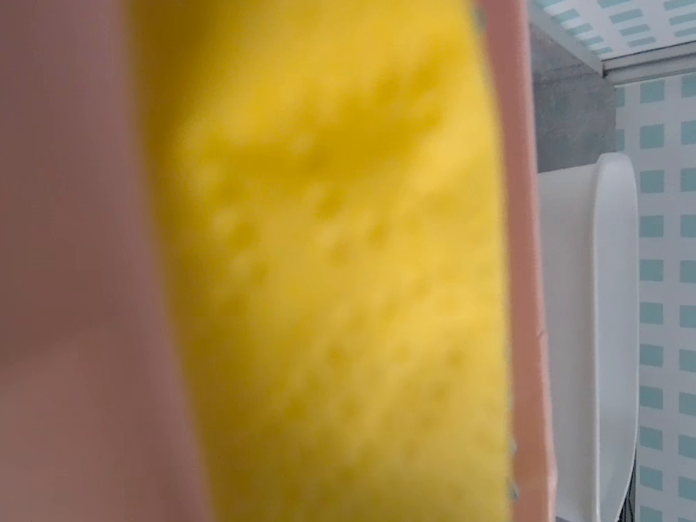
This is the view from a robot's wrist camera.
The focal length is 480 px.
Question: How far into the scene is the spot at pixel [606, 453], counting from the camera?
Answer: Around 0.406 m

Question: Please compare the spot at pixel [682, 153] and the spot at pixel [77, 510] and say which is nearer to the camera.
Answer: The spot at pixel [77, 510]

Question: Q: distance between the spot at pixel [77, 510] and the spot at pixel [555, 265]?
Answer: Around 0.269 m

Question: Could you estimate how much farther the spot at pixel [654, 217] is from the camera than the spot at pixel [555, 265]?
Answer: Around 0.390 m

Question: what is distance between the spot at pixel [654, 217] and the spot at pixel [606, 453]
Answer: Around 0.418 m

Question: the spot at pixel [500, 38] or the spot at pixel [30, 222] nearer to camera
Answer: The spot at pixel [30, 222]

